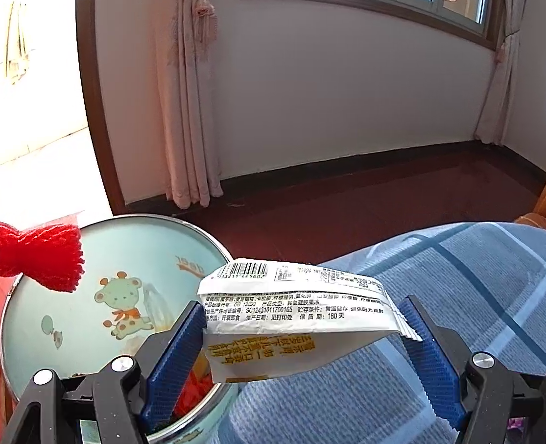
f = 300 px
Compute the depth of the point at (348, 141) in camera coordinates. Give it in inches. I'd estimate 57.6 in.
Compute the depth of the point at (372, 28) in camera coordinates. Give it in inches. I'd estimate 43.9 in.
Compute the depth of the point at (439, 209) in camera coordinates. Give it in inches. I'd estimate 55.6 in.
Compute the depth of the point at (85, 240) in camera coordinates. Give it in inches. I'd estimate 10.5 in.
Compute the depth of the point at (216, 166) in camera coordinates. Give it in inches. I'd estimate 43.5 in.
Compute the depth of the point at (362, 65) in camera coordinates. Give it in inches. I'd estimate 48.1 in.
